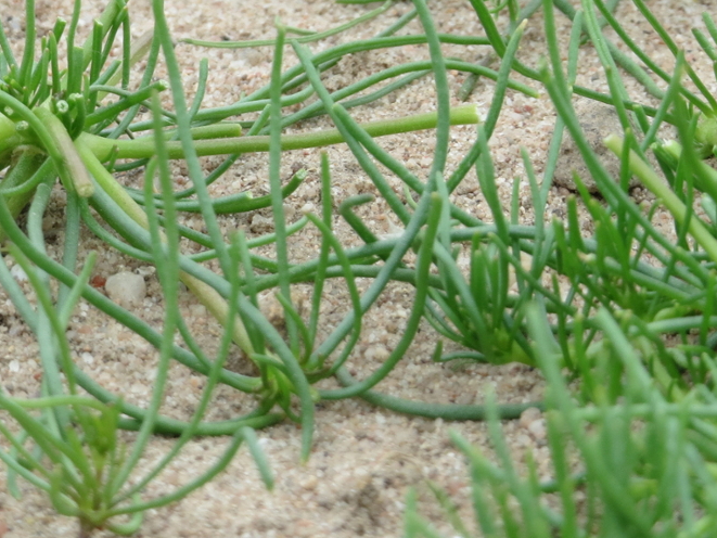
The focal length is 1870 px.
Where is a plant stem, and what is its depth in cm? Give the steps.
Location: (266, 140)
Edges: (90, 152), (476, 120)
Span in the image = √((476 - 90)² + (152 - 120)²) = 387 px
Real span ≈ 4.9 cm
Distance from the camera = focal length · real span / span in the image = 1870 · 4.9 / 387 = 23.7 cm
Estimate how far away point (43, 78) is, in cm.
23.5
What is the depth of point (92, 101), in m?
0.24
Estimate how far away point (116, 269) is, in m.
0.24
